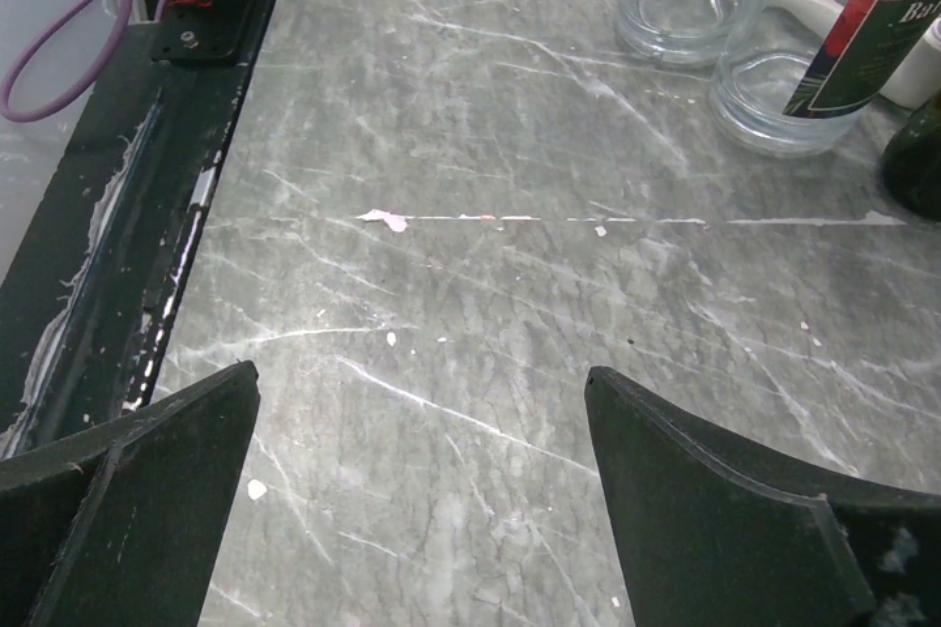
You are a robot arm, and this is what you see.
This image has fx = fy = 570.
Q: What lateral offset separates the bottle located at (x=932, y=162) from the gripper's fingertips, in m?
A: Should be 0.276m to the right.
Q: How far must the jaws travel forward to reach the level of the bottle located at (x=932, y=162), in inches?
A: 7.1in more.
